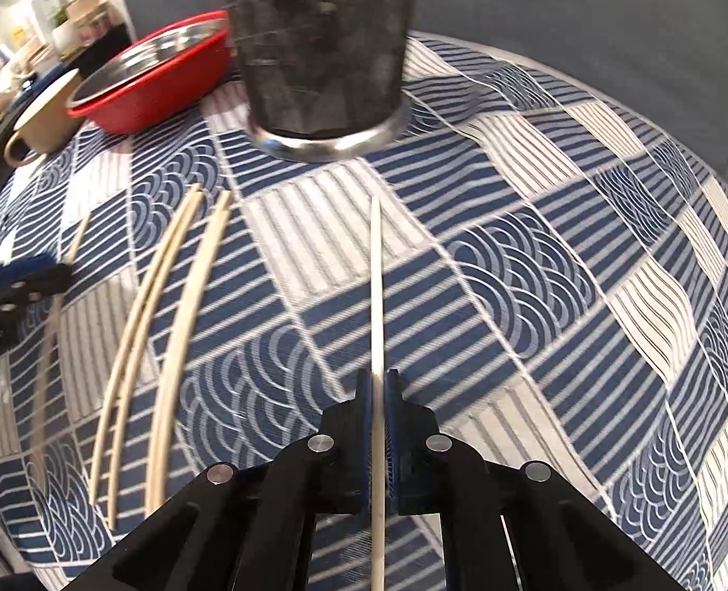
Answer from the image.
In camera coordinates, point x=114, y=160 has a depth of 0.191m.
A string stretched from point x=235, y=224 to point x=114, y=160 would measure 0.161m.
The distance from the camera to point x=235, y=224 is 0.160m.
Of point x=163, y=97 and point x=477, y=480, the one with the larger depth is point x=163, y=97.
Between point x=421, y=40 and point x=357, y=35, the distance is 0.224m.
